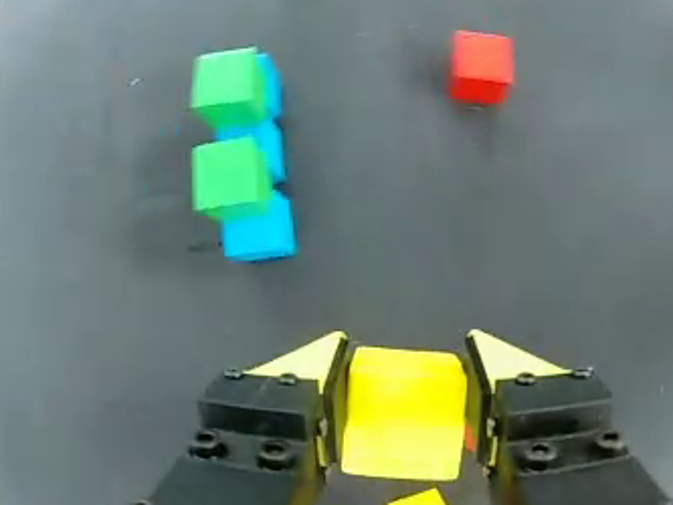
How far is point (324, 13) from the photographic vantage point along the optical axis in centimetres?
25.1

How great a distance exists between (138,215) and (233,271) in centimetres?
7.7

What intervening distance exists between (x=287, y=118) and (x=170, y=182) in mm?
86

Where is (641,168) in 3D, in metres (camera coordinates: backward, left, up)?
(-0.213, -0.190, 0.046)

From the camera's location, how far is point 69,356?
0.254 metres

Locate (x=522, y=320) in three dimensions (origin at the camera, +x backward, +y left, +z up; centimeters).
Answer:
(-21.8, -10.0, -4.0)

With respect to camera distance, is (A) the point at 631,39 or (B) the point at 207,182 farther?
(A) the point at 631,39

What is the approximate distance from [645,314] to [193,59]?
0.338 m

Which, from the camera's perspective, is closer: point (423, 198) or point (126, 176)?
point (423, 198)

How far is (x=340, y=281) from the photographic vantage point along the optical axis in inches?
9.20

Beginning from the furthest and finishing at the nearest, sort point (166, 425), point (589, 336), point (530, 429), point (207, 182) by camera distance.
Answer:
1. point (166, 425)
2. point (589, 336)
3. point (207, 182)
4. point (530, 429)

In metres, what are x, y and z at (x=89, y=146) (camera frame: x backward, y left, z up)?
(-0.267, 0.183, 0.067)

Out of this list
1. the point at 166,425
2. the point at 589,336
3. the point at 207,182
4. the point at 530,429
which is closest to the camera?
the point at 530,429

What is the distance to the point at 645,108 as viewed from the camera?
215mm

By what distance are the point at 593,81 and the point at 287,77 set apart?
7.86 inches

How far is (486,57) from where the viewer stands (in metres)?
0.203

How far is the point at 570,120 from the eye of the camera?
223 millimetres

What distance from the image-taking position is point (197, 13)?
0.265 meters

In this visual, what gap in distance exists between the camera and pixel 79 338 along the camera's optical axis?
25.4 cm

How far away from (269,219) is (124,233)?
116 millimetres

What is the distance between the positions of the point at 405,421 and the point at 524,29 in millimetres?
252

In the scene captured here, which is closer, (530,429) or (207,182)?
(530,429)

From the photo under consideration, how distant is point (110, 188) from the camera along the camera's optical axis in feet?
0.854
